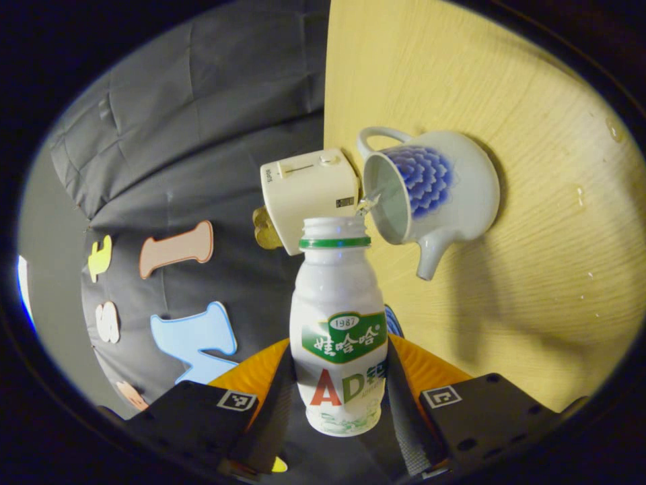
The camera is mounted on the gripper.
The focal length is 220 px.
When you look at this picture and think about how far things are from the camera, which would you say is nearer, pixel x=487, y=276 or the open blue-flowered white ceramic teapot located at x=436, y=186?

open blue-flowered white ceramic teapot located at x=436, y=186

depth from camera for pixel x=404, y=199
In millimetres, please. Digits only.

119

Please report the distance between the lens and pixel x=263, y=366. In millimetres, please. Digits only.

97

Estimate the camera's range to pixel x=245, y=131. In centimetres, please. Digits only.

49.1

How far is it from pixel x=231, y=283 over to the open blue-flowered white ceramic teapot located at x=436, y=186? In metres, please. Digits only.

0.553

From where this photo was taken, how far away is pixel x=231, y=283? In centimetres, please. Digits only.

53.3

